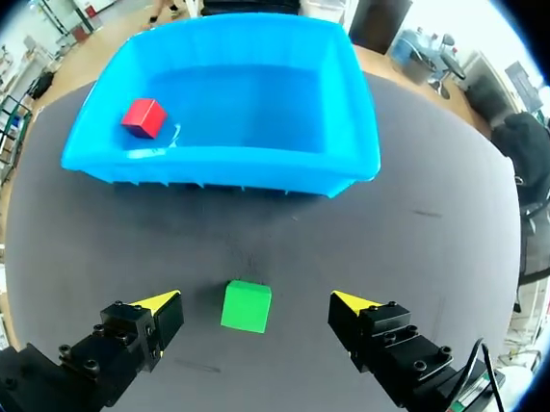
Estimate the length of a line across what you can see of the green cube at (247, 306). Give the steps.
Real size: about 2.9 cm
Edges: (224, 302), (268, 310)
Size in the image = sqrt((268 - 224)^2 + (310 - 302)^2) = 45 px
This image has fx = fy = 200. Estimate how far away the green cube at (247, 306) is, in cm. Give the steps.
Depth = focal length * real size / size in the image = 200 * 2.9 / 45 = 12.9 cm
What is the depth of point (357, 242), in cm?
15.8
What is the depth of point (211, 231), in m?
0.161
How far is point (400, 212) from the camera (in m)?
0.161
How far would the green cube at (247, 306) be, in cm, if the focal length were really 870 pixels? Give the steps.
Depth = focal length * real size / size in the image = 870 * 2.9 / 45 = 56.1 cm
